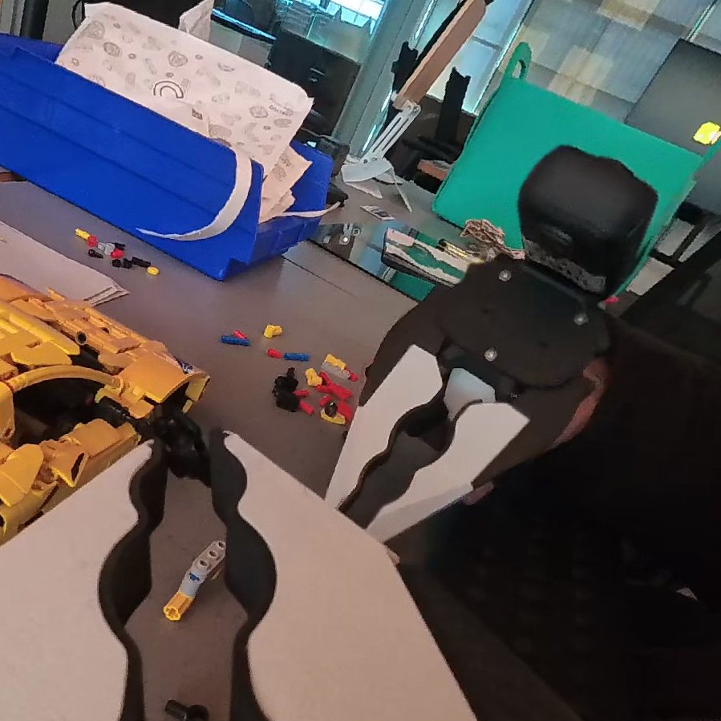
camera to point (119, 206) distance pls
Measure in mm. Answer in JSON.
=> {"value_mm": 589}
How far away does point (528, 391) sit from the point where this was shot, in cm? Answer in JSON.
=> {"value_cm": 33.2}
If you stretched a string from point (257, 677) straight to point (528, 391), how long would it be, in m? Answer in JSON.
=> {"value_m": 0.275}
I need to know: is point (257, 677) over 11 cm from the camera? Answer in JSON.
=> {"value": false}
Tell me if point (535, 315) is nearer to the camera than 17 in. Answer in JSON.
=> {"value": true}
